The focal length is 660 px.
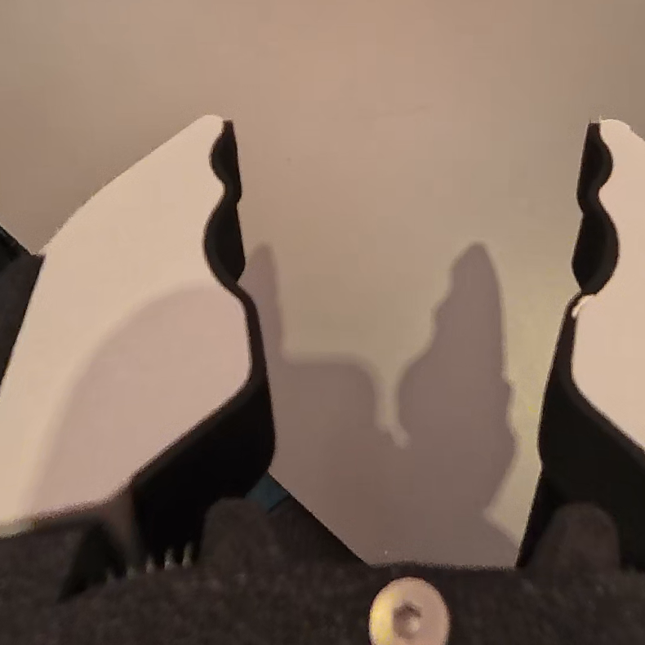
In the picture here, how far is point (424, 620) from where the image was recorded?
5.7cm

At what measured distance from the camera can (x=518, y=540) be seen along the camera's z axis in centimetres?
24.4

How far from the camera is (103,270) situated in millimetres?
92

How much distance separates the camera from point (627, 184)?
0.097m

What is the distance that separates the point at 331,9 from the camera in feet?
0.911
